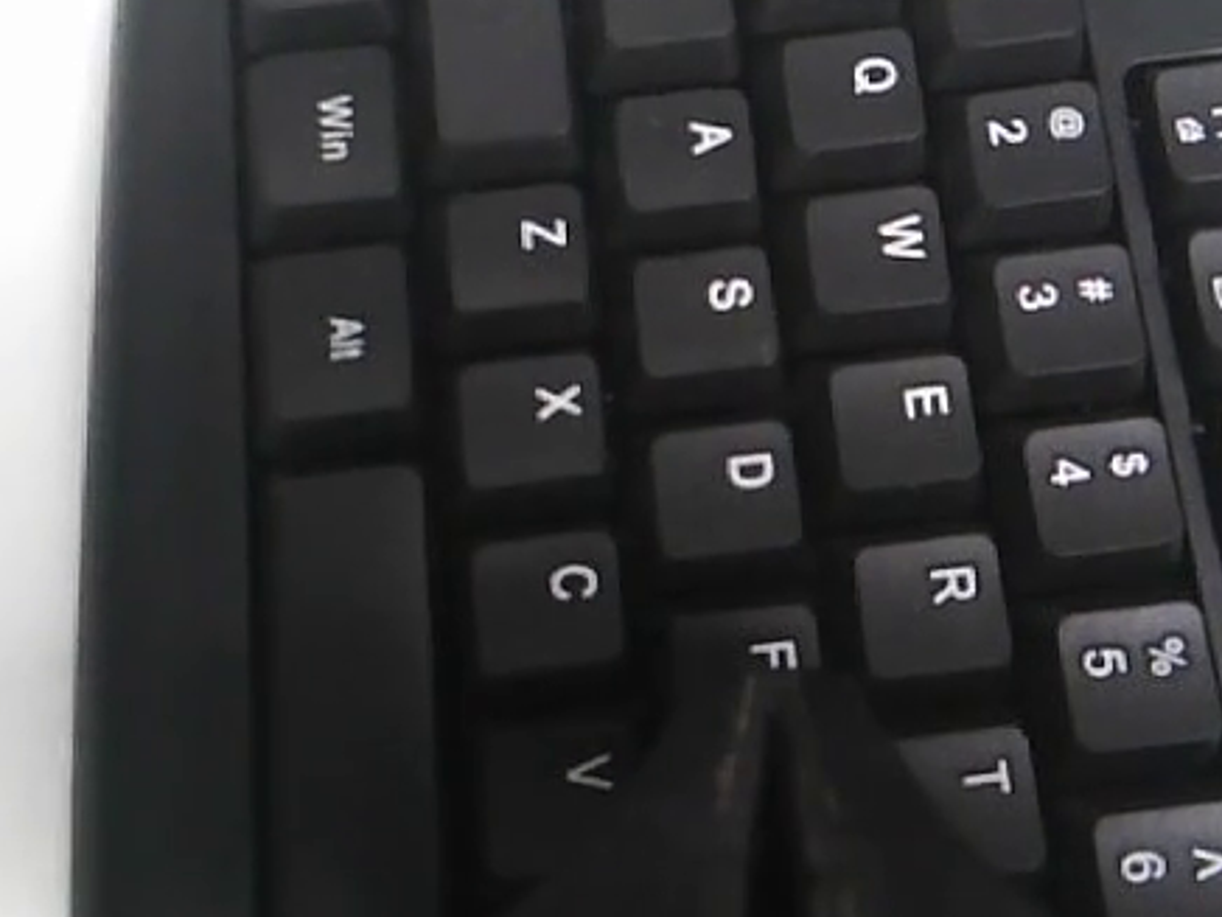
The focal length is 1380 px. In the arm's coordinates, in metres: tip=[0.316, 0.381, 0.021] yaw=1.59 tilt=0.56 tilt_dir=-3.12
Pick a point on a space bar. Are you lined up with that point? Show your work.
Space bar: pixel (348, 623)
Going straight down, the gripper lands at: (768, 835)
Offset right in the image ≈ -0.042 m
Offset up in the image ≈ 0.020 m
Image right, in the arm's axes = (cos(yaw), sin(yaw)) = (cos(1.59), sin(1.59)) = (-0.019, 1.000)
Image up, in the arm's axes = (-sin(yaw), cos(yaw)) = (-1.000, -0.019)
Move = offset right × image right + offset up × image up = -0.042 × (-0.019, 1.000) + 0.020 × (-1.000, -0.019) = (-0.019, -0.042) m
Target = tip + move = (0.316, 0.381) + (-0.019, -0.042) = (0.297, 0.339) m
Length of the move = √((-0.019)² + (-0.042)²) = 0.046 m
Lined up (within 0.02 m)? 0.046 ≥ 0.02, so no
